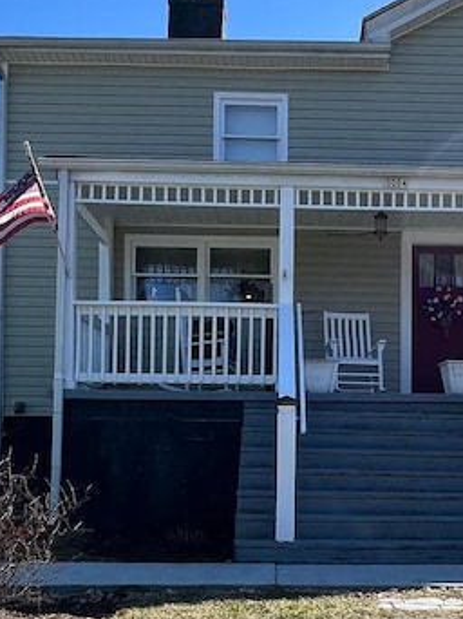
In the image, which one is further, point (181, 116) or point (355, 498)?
point (181, 116)

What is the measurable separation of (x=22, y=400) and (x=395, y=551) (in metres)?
6.58

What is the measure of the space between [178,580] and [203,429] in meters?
2.42

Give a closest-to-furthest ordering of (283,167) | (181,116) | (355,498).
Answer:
1. (355,498)
2. (283,167)
3. (181,116)

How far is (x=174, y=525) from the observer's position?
327 inches

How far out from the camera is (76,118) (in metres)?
12.3

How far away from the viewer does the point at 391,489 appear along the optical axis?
7761 millimetres

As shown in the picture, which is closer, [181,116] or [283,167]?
[283,167]

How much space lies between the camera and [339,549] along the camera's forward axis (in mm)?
6976

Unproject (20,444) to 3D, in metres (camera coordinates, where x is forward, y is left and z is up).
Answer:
(11.56, 2.93, -1.93)

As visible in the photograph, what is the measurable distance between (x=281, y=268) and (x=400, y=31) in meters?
4.79

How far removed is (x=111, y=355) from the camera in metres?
10.2

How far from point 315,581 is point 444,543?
4.82ft

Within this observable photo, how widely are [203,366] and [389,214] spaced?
11.7ft

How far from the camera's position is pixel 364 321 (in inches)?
455

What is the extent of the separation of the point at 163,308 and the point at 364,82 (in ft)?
16.4

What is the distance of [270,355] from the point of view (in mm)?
10802

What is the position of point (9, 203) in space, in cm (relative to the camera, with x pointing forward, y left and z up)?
(804, 205, 95)

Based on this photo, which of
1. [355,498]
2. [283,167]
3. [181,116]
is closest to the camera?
[355,498]

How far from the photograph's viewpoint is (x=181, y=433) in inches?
339

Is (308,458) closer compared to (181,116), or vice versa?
(308,458)

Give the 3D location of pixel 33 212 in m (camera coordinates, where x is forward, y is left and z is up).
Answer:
(8.05, 1.84, 0.87)

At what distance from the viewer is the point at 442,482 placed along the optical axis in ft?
25.6
